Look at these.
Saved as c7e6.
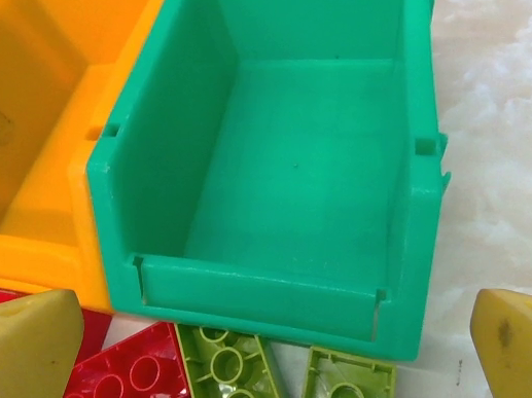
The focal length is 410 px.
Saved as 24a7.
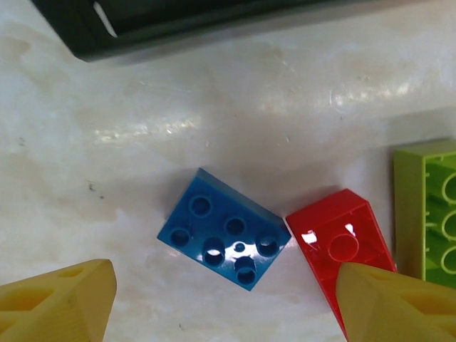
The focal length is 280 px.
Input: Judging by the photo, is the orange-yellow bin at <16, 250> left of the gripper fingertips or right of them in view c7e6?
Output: Left
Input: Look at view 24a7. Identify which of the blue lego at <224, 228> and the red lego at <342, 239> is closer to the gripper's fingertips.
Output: The blue lego
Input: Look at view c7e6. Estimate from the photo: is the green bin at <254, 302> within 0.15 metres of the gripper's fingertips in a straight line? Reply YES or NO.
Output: YES
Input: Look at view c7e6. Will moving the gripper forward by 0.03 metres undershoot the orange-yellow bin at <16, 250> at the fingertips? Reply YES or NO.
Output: YES
